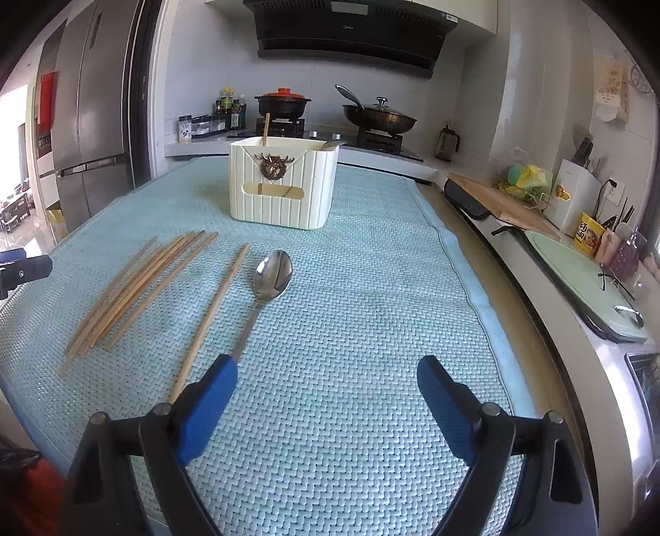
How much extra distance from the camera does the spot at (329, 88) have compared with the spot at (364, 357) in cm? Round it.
82 cm

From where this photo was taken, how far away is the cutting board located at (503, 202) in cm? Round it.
48 cm

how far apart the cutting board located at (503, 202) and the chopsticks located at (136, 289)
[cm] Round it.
73 cm

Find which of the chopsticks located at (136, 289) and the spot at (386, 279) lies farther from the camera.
the spot at (386, 279)

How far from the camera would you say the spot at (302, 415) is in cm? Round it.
17 cm

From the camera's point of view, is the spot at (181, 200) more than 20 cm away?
yes

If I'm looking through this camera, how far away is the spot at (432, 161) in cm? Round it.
93 cm

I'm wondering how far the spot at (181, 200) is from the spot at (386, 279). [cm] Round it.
43 cm

